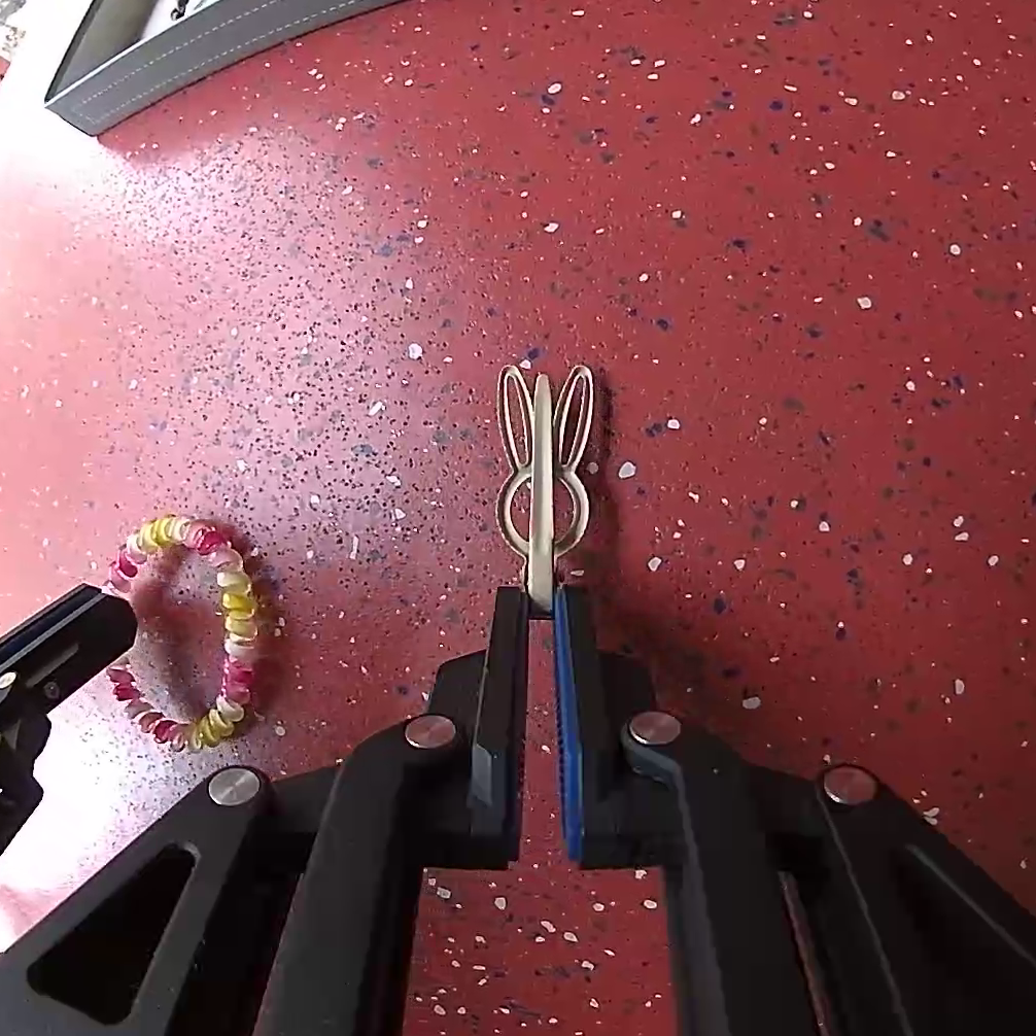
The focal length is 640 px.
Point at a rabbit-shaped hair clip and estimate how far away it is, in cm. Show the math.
Location: (542, 444)
Edge pixels: (543, 616), (546, 376)
Size in the image = √((546 - 543)² + (616 - 376)²) = 240 px
True size ≈ 5.3 cm
Distance = focal length · true size / size in the image = 640 · 5.3 / 240 = 14.1 cm
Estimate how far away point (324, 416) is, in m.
0.162
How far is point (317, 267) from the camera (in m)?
0.170
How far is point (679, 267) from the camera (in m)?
0.143
